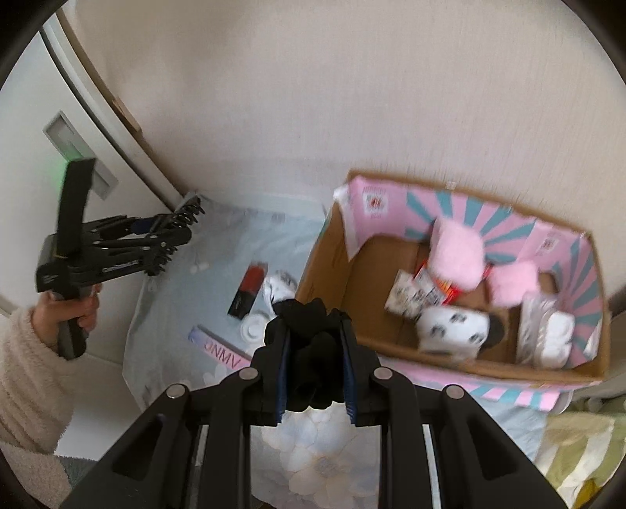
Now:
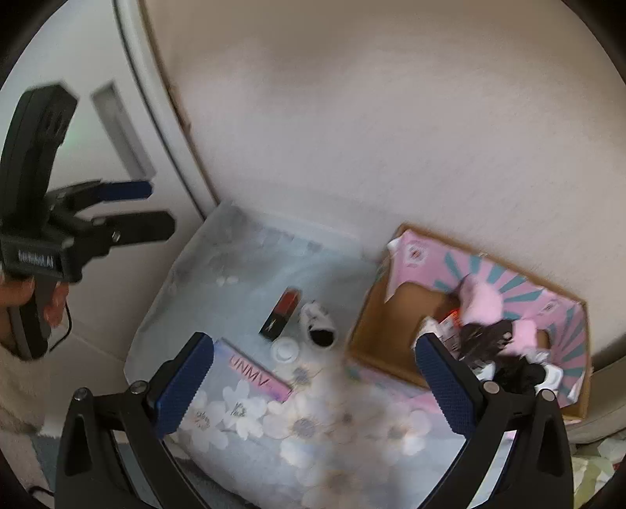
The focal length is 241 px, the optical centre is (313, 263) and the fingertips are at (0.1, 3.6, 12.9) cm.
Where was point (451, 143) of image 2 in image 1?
[374, 68]
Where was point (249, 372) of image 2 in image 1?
[222, 354]
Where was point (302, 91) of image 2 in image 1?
[216, 65]
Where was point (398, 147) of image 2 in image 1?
[320, 90]
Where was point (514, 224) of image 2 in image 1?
[479, 146]
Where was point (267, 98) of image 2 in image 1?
[191, 82]
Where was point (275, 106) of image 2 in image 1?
[201, 87]
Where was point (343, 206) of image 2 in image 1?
[291, 168]
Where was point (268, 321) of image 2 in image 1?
[234, 300]
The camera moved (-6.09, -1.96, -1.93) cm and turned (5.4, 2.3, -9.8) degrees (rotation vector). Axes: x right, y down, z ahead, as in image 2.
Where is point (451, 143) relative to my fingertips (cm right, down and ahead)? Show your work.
Match in image 1: (374, 68)
Lens distortion: too large to triangulate
Estimated depth: about 17.3 cm
Right of the camera: about 12.6 cm
Down from the camera: about -10.9 cm
Offset = (right, down, depth) - fingertips = (12.6, -10.9, 17.3) - (0.1, 3.6, 12.9) = (12.5, -14.5, 4.4) cm
Would closing now pinch that exact spot? no
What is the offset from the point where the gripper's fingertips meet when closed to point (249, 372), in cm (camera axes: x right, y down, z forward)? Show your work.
Match in image 1: (222, 354)
Lens distortion: too large to triangulate
Estimated depth: about 27.3 cm
Right of the camera: about -8.0 cm
Down from the camera: about 13.7 cm
Offset = (right, down, depth) - fingertips = (-8.0, 13.7, 27.3) - (0.1, 3.6, 12.9) = (-8.1, 10.1, 14.4) cm
Would closing now pinch that exact spot? no
